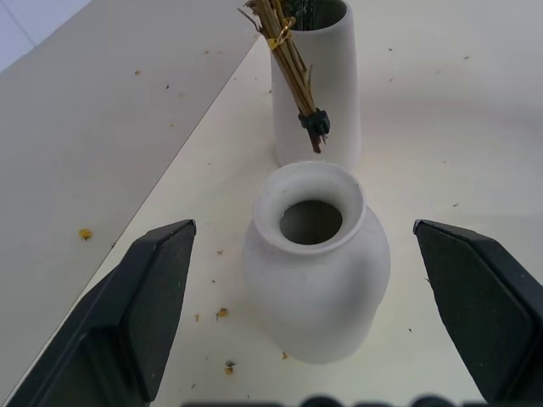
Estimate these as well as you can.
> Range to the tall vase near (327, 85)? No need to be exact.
approx. 23 cm
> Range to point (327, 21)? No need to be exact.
approx. 22 cm
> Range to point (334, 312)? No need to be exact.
approx. 14 cm
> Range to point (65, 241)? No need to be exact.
approx. 31 cm
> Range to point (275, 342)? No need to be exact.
approx. 23 cm
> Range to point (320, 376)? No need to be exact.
approx. 21 cm
